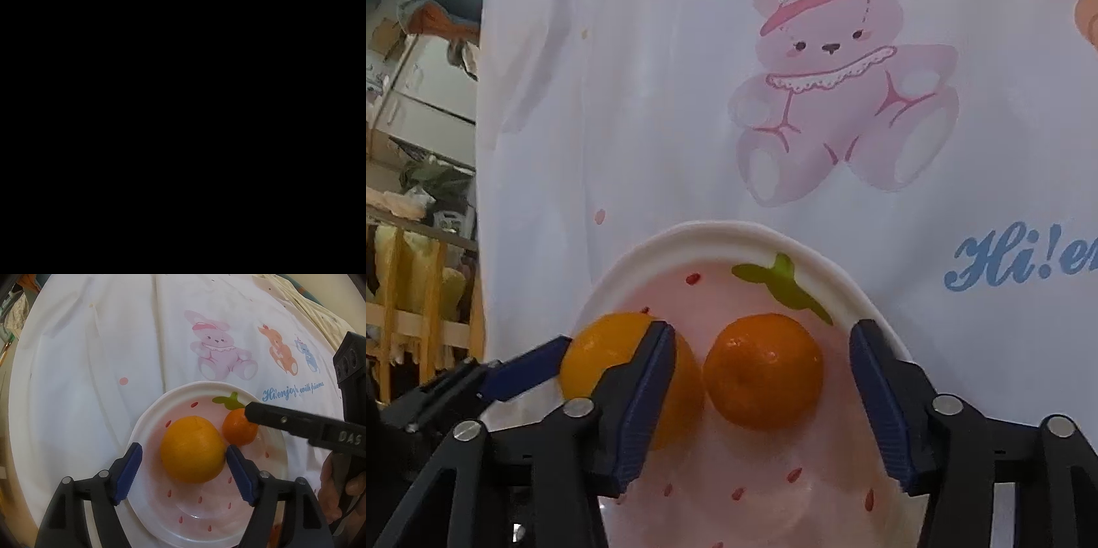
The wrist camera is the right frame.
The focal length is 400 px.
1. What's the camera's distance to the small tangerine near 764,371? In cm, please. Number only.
12.6
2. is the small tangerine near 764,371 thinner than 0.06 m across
Yes
